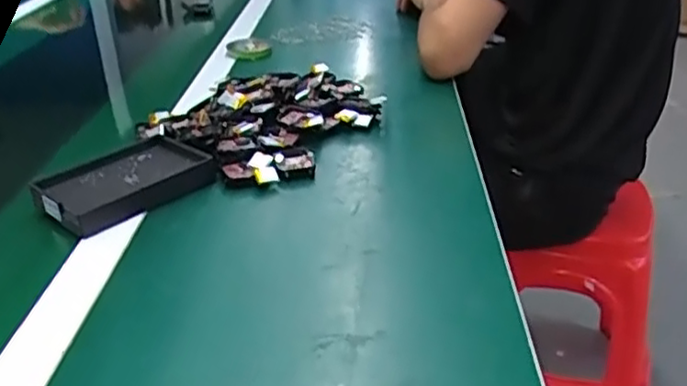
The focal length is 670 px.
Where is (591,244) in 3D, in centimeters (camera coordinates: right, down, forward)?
(41.9, 8.6, 114.1)

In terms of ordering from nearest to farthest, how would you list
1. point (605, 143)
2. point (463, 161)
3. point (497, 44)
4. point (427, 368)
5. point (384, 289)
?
point (427, 368), point (384, 289), point (463, 161), point (497, 44), point (605, 143)

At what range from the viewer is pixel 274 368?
425 millimetres

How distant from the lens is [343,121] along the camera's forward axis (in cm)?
73.8

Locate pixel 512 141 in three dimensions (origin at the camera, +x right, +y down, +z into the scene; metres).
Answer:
(0.261, -0.079, 1.045)

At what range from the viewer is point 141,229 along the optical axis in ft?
1.87

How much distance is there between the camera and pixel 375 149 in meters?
0.70

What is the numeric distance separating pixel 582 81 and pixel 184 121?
61.7 cm

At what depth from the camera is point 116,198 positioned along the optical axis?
0.59 m

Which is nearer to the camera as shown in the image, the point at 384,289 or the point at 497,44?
the point at 384,289

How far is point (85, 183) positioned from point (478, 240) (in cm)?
35.5

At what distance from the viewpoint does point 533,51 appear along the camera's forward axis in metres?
0.94

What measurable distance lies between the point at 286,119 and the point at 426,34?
26.2 centimetres

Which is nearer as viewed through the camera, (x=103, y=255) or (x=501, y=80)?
(x=103, y=255)

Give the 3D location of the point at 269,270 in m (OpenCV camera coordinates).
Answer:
(-0.056, 0.059, 0.512)

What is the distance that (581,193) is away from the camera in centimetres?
106.7

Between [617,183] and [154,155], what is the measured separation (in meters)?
0.75

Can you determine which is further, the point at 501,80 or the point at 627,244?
the point at 627,244

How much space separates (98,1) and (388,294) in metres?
1.40

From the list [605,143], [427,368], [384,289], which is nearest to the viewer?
[427,368]

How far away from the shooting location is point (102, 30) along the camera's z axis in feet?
5.52

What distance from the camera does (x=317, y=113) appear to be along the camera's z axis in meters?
0.72

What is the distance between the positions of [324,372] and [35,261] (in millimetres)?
321
